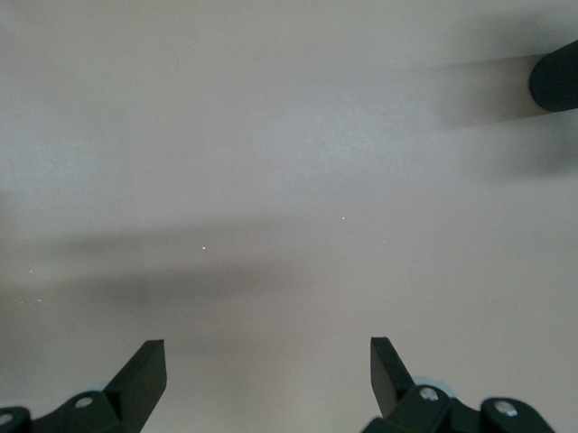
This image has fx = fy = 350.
Give an estimate of the distance between the surface at x=73, y=267 and the surface at x=51, y=347. (Unit: cm)

16.0 cm.

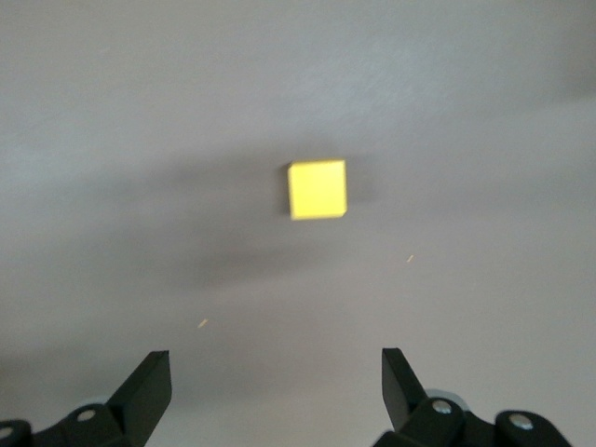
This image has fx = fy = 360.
Give an estimate of the distance between the surface at x=346, y=356 and the surface at x=414, y=38. (Unit: cm)

35.0 cm.

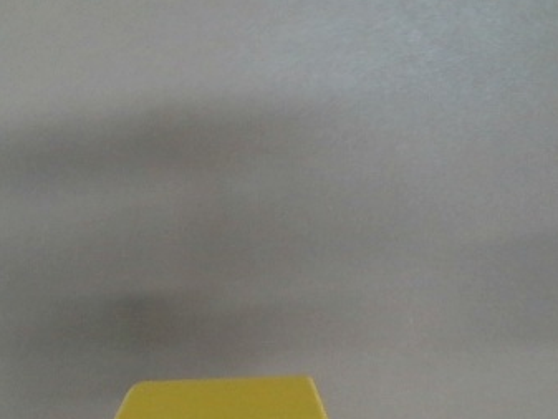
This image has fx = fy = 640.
Give an estimate of the distance between the surface at x=57, y=401 and the surface at x=43, y=388. (Unit: cm)

1.0 cm.

